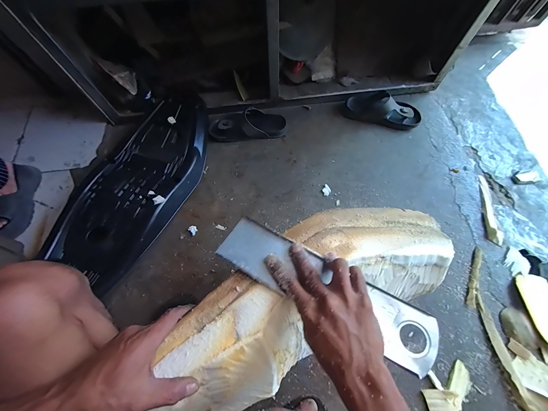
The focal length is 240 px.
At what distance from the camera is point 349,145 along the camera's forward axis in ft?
2.681

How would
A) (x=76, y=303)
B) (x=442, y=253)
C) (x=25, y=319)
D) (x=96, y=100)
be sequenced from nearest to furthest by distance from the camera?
1. (x=25, y=319)
2. (x=76, y=303)
3. (x=442, y=253)
4. (x=96, y=100)

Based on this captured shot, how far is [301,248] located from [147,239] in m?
0.461

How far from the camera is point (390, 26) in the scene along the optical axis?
733 mm

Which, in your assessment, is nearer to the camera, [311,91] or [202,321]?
[202,321]

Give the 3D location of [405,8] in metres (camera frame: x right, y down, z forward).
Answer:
(0.382, -0.573, 0.688)

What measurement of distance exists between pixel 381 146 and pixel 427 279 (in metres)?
0.476

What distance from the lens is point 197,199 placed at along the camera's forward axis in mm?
742

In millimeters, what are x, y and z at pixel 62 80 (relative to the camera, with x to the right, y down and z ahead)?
(-729, -431, 816)

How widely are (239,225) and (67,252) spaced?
1.713 feet

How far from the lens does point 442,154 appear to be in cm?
78.6

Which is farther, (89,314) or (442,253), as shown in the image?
(442,253)

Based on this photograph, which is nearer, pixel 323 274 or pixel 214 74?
pixel 323 274

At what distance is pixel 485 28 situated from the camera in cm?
112.8

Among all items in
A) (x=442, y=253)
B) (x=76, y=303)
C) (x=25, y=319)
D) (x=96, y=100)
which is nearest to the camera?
(x=25, y=319)

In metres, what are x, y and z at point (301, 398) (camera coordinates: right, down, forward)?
(0.061, 0.436, 0.534)

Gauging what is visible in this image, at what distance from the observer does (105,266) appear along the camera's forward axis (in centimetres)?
59.6

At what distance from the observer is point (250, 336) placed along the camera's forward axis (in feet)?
0.972

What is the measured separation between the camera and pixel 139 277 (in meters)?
0.655

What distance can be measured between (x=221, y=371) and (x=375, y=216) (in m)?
0.360

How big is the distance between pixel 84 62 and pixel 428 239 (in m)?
1.018

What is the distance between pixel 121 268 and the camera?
583 millimetres

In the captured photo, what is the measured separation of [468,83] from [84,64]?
149.8 cm
